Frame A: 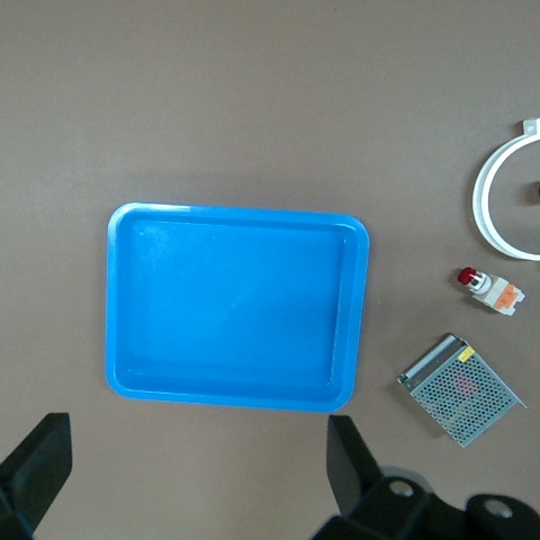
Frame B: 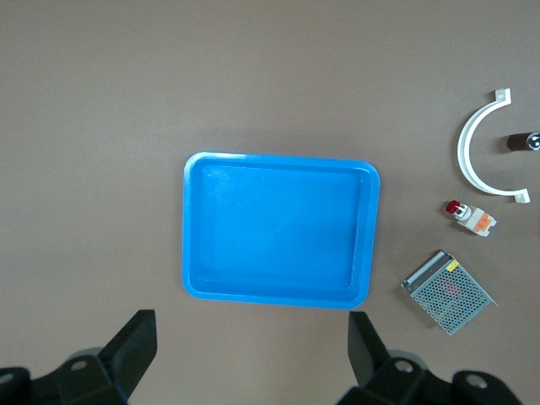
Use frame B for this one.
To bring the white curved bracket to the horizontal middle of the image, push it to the left.
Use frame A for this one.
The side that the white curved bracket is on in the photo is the right.
